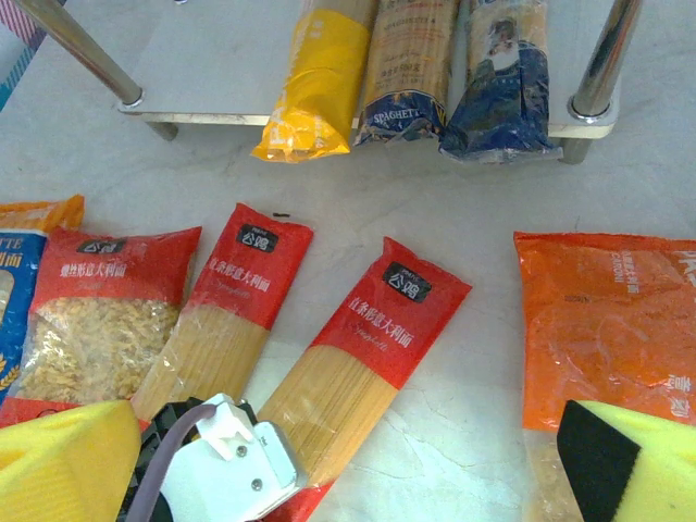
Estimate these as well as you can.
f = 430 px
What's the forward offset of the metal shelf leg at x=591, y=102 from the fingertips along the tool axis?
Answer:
~26.9 cm
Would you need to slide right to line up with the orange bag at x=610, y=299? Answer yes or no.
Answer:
yes
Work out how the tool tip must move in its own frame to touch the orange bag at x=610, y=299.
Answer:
right: 18.0 cm, down: 7.8 cm and forward: 18.1 cm
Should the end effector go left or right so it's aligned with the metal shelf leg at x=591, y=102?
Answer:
right
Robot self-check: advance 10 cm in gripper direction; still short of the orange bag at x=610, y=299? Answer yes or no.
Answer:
yes
